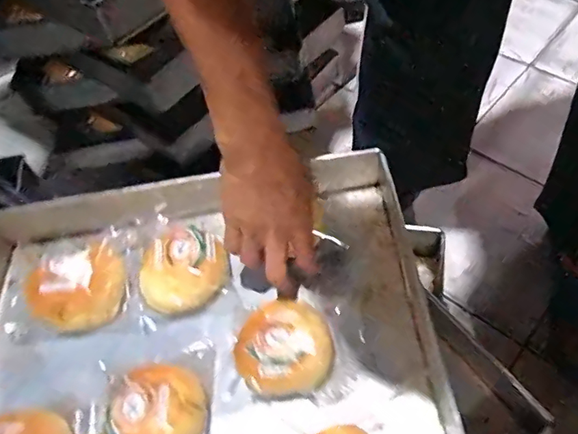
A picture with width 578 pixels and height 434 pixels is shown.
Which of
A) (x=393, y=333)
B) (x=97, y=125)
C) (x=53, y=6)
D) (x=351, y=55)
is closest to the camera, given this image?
(x=393, y=333)

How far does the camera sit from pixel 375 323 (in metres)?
0.497

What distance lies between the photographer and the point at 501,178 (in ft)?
3.047

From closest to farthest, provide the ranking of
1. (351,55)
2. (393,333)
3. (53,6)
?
(393,333), (53,6), (351,55)

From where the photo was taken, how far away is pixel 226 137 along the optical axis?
1.406 feet

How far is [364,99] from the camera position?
68.8cm

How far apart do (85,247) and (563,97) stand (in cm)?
94.9

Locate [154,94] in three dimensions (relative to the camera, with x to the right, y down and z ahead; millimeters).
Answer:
(-186, -173, 736)

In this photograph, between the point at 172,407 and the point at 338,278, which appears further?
the point at 338,278

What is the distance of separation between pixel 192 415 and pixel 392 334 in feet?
0.667

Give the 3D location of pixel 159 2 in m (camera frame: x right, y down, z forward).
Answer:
(-0.159, -0.270, 0.654)

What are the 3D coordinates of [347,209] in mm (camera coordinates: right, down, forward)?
(71, -9, 581)

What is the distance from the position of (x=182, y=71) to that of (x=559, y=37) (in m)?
0.895

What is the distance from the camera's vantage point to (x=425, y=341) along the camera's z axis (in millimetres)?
468

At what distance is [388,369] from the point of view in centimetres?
46.7

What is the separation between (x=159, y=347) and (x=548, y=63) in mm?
1036

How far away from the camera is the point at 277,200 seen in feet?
1.505

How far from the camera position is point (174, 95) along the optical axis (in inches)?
29.88

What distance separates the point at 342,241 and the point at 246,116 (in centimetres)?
20.3

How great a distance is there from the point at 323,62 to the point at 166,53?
341 millimetres

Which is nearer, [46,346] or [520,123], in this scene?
[46,346]

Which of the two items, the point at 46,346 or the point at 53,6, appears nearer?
the point at 46,346

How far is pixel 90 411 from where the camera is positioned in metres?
0.489
